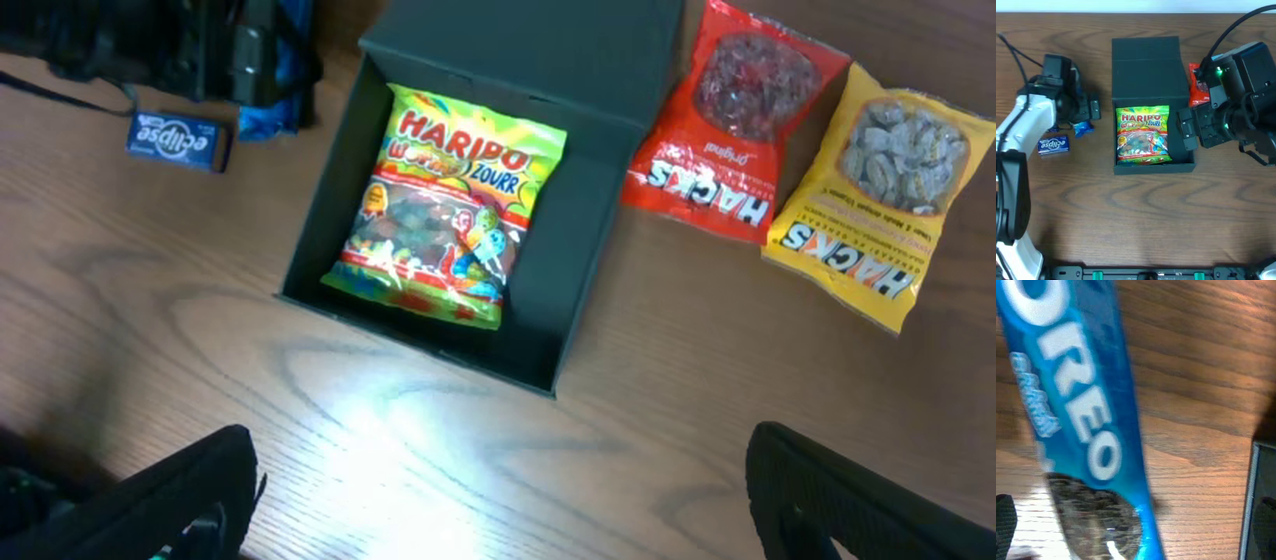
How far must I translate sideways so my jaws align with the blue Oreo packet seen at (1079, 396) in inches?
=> left by 0.7
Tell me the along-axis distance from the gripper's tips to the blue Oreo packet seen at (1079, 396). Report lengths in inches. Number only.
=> 0.5
